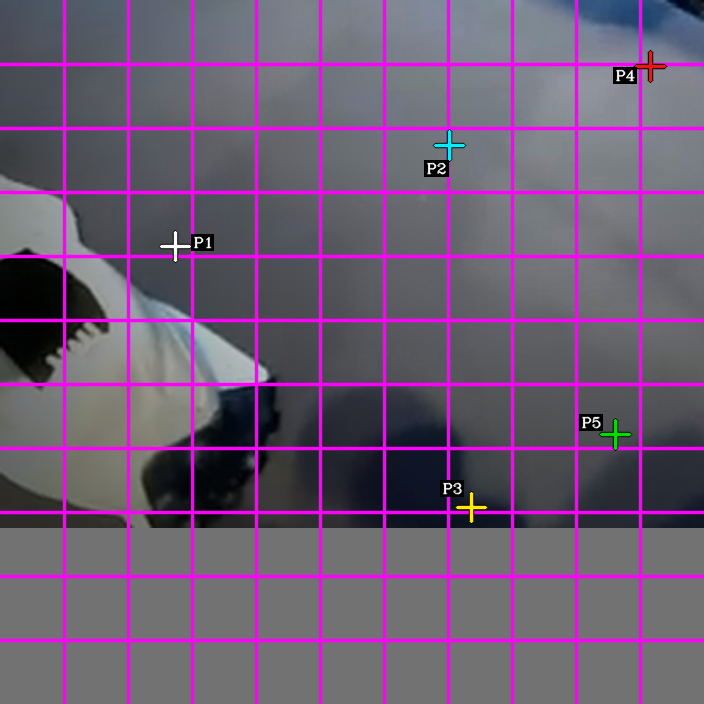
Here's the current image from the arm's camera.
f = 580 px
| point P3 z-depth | 22 cm |
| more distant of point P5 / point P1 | point P1 |
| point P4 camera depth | 30 cm |
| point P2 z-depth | 29 cm |
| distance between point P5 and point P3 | 7 cm |
